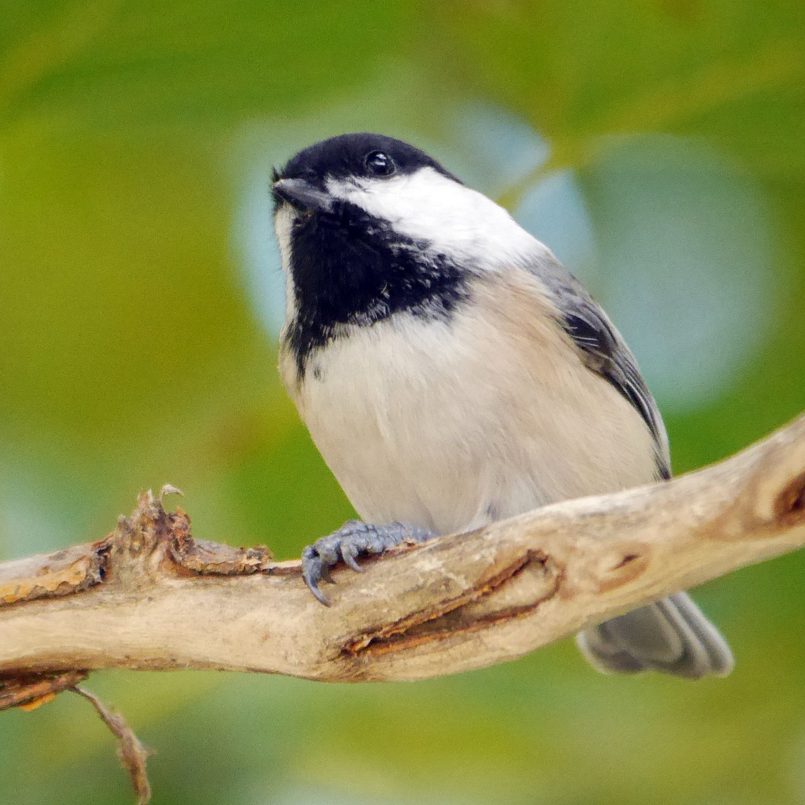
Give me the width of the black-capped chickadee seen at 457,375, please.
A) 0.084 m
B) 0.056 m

B

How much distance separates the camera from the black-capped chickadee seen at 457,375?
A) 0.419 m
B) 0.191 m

B

